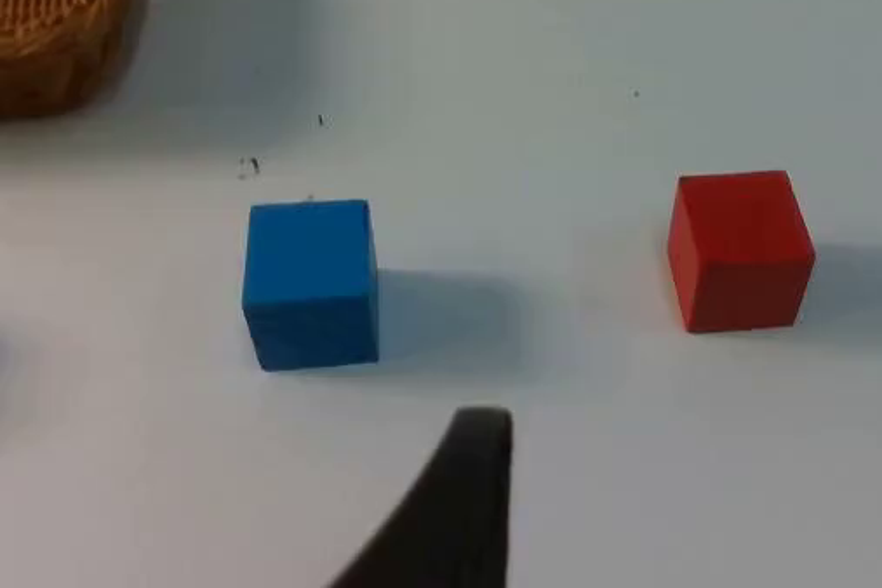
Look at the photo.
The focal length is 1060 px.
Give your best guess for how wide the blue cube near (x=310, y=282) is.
5.1 centimetres.
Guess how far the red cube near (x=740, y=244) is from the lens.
43.2 centimetres.
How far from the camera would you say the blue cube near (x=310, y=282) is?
41.6 centimetres.
